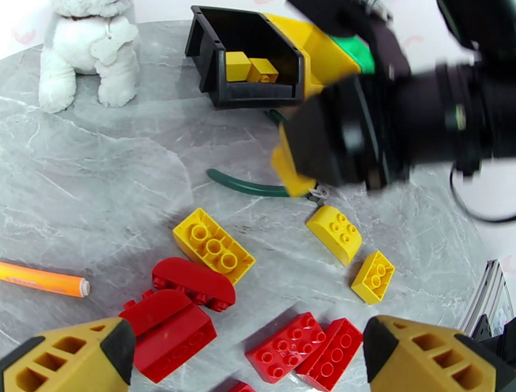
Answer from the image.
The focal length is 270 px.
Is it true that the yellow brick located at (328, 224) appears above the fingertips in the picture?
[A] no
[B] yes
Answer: [B] yes
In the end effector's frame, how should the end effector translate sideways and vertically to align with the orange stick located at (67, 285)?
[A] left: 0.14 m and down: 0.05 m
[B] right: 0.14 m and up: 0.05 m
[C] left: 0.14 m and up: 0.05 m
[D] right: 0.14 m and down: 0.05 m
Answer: [A] left: 0.14 m and down: 0.05 m
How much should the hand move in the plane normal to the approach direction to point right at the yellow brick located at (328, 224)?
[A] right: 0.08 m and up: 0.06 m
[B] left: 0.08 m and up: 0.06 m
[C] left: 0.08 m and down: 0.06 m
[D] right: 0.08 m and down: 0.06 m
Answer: [D] right: 0.08 m and down: 0.06 m
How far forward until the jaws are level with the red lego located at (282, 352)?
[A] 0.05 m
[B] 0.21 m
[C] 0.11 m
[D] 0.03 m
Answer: [A] 0.05 m
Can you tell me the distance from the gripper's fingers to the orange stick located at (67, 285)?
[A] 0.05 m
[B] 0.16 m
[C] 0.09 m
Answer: [B] 0.16 m
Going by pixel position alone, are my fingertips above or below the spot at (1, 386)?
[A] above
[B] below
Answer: [A] above
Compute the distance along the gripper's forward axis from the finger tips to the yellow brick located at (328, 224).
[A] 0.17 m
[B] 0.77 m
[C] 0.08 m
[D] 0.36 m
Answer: [A] 0.17 m
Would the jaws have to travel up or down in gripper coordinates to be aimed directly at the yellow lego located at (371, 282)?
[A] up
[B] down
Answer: [B] down
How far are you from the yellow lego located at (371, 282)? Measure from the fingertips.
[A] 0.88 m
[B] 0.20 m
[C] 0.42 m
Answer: [B] 0.20 m
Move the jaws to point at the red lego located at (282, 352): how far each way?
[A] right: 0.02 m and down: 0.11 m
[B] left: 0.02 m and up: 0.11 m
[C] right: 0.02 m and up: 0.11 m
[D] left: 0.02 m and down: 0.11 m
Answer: [A] right: 0.02 m and down: 0.11 m
